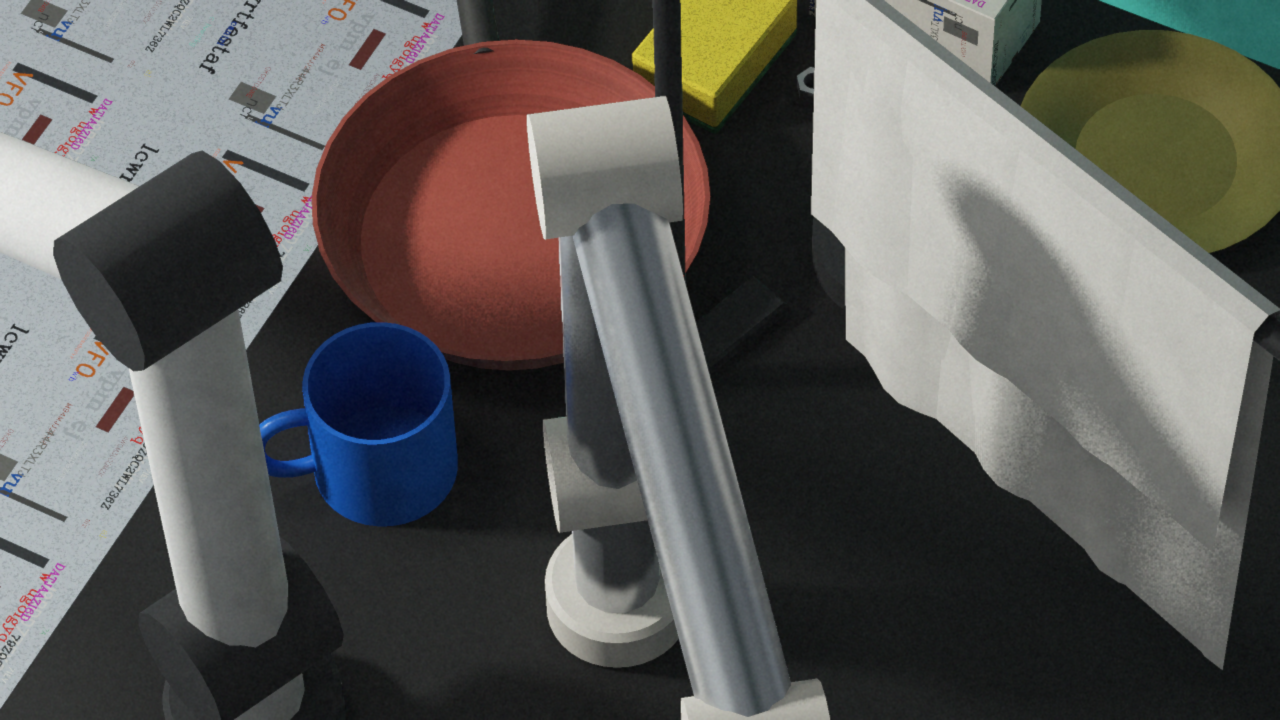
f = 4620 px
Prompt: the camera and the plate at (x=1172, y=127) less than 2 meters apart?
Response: Nope

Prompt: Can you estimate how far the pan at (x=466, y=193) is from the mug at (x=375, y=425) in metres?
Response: 0.18

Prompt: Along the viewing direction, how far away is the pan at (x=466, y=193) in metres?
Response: 2.83

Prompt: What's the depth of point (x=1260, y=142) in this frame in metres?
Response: 2.83

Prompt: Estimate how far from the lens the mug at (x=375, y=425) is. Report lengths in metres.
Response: 2.74

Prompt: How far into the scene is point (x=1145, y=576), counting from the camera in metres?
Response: 2.48

